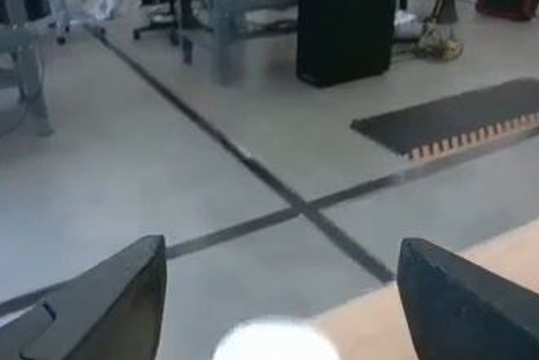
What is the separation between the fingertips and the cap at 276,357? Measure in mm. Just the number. 19
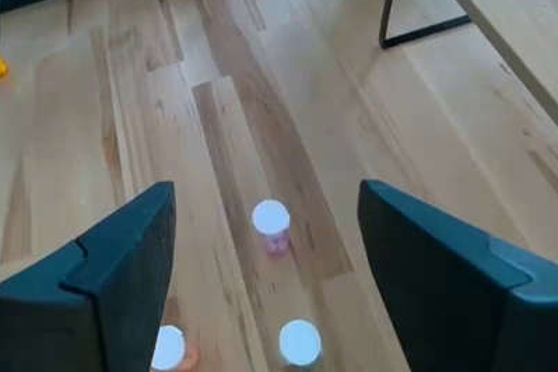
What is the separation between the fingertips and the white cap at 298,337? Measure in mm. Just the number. 219
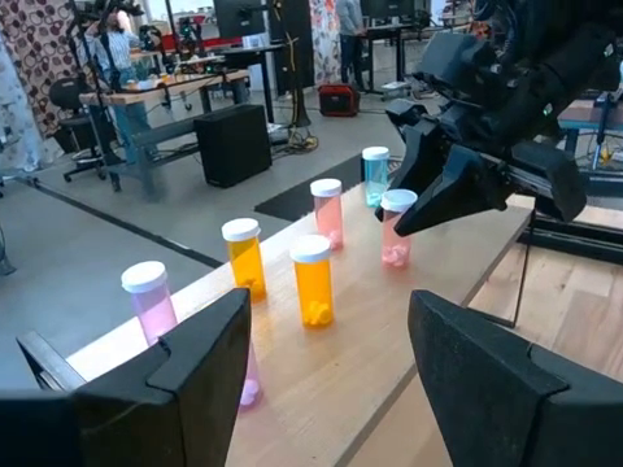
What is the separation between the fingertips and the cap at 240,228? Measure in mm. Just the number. 200
